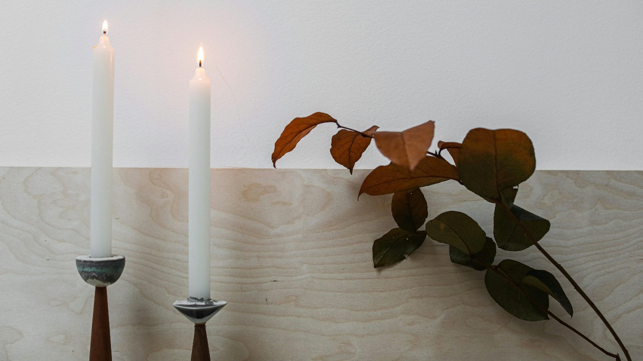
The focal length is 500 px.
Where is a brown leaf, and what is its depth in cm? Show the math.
Location: (408, 178)
Edge pixels: (362, 185), (456, 168)
Apparent size = √((456 - 362)² + (185 - 168)²) = 96 px
Real size ≈ 9.9 cm
Distance from the camera = focal length × real size / apparent size = 500 × 9.9 / 96 = 51.6 cm
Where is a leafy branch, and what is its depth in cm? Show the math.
Location: (452, 228)
Edge pixels: (318, 112), (629, 356)
Apparent size = √((629 - 318)² + (356 - 112)²) = 395 px
Real size ≈ 42.5 cm
Distance from the camera = focal length × real size / apparent size = 500 × 42.5 / 395 = 53.8 cm
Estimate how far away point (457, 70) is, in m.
0.675
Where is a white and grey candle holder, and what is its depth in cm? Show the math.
Location: (199, 320)
Edge pixels: (199, 299), (201, 360)
Apparent size = √((201 - 199)² + (360 - 299)²) = 61 px
Real size ≈ 6.3 cm
Distance from the camera = focal length × real size / apparent size = 500 × 6.3 / 61 = 51.6 cm
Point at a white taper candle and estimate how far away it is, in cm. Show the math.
Location: (199, 184)
Edge pixels: (199, 297), (201, 47)
Apparent size = √((201 - 199)² + (297 - 47)²) = 250 px
Real size ≈ 26.2 cm
Distance from the camera = focal length × real size / apparent size = 500 × 26.2 / 250 = 52.4 cm
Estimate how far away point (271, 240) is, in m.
0.597
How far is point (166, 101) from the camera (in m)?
0.656
